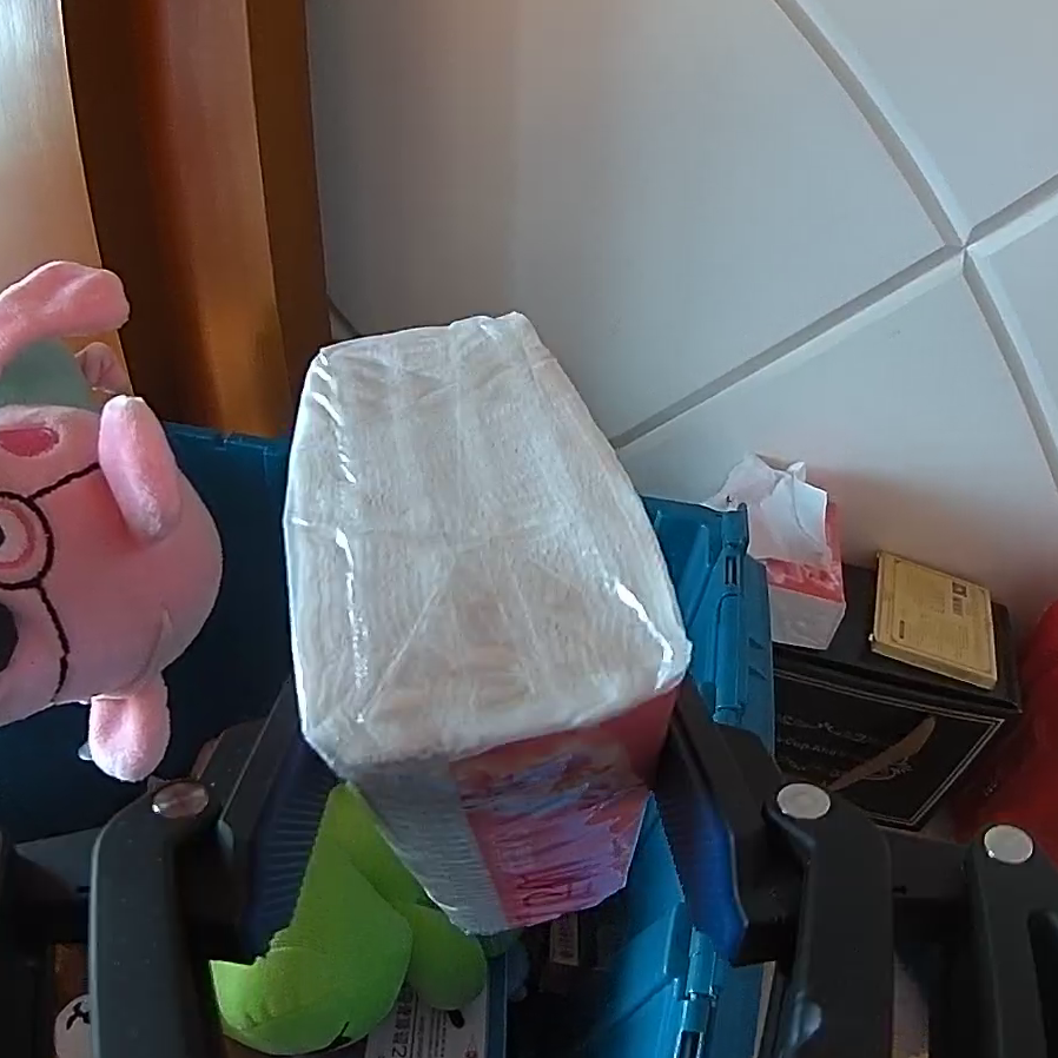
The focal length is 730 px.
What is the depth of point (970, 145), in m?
0.339
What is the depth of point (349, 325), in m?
0.605
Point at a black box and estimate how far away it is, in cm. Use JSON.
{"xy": [850, 702], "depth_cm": 44.0}
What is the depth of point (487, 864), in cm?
11.8
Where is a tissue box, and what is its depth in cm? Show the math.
Pixel: (489, 649)
Opposite edges: (294, 659), (673, 591)
Size in the image = sqrt((673 - 294)^2 + (659 - 591)^2) = 385 px
True size ≈ 5.0 cm
Depth = focal length * true size / size in the image = 730 * 5.0 / 385 = 9.5 cm
